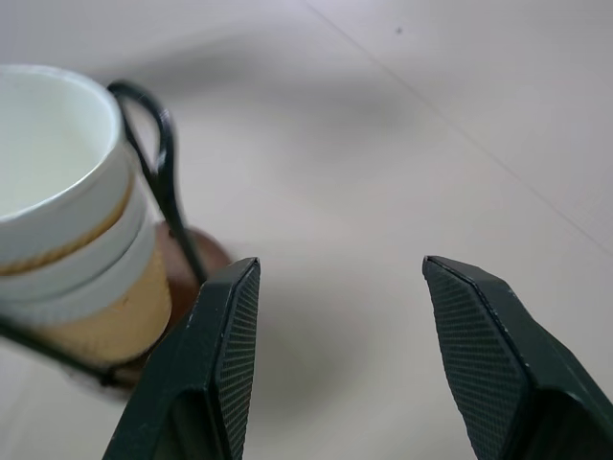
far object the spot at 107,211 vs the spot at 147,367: The spot at 107,211
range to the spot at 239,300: 7 centimeters
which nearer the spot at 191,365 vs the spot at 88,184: The spot at 191,365
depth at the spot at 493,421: 7 centimeters
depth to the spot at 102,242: 11 centimeters
